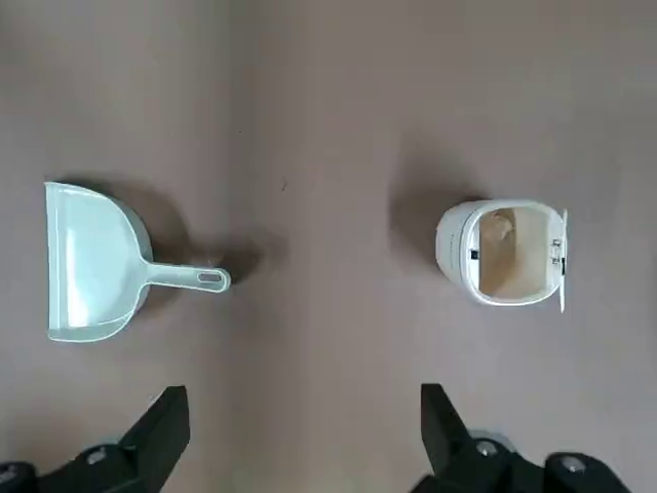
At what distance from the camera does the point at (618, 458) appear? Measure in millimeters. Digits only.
665

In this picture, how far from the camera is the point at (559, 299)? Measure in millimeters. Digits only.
627

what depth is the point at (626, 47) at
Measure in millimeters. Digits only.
583

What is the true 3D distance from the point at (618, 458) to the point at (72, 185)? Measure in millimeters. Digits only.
973

